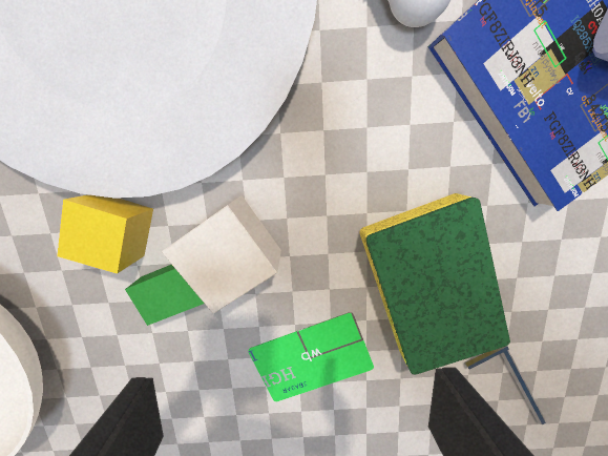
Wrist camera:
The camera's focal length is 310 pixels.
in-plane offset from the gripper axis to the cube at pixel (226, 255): 0.04 m left, 0.01 m up
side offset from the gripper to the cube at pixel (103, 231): 0.11 m left
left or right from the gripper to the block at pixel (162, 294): Left
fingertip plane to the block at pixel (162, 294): 0.12 m
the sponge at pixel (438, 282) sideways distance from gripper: 0.09 m right
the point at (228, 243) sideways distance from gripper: 0.03 m left
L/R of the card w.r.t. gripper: Right
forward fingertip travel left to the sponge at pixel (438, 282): 0.11 m
